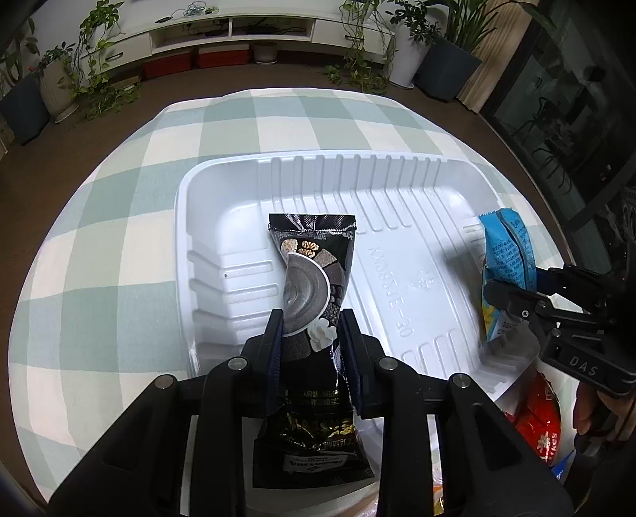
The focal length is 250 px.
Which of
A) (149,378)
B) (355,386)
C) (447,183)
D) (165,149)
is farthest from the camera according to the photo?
(447,183)

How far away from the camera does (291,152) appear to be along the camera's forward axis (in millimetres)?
152

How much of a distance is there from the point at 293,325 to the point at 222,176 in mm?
100

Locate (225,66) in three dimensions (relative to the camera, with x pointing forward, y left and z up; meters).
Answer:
(1.185, 0.559, 1.239)

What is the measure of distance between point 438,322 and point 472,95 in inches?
96.28

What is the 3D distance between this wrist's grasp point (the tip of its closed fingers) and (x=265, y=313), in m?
0.025

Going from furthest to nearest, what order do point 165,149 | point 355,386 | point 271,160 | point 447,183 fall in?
point 447,183 → point 165,149 → point 271,160 → point 355,386

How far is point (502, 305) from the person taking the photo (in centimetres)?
12.5

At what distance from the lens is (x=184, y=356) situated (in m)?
0.109

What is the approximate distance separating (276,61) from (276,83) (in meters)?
0.409

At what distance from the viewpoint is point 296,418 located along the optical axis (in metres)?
0.084

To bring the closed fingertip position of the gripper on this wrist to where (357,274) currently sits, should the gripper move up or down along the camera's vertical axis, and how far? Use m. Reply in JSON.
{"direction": "up", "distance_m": 0.023}

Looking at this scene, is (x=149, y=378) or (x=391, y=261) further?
(x=391, y=261)

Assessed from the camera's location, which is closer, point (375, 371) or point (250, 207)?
point (375, 371)

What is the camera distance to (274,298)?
0.137m

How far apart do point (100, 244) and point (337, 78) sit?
159.6cm

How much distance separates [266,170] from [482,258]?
19.5cm

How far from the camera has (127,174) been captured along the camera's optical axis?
0.154 meters

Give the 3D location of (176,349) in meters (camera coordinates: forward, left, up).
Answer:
(0.110, 0.072, -0.050)

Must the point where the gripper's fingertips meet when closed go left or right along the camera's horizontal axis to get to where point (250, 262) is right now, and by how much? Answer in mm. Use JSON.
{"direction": "left", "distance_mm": 36}

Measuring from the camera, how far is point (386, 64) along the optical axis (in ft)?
4.307

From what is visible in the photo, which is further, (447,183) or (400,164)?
(447,183)

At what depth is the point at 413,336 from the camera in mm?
139

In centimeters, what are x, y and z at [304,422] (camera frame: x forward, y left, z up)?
(8.3, 0.3, -6.8)

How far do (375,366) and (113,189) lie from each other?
21.4 cm

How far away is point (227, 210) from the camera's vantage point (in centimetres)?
15.4

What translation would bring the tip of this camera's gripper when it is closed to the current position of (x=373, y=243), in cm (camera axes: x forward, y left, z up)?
(3.5, -4.3, 4.3)
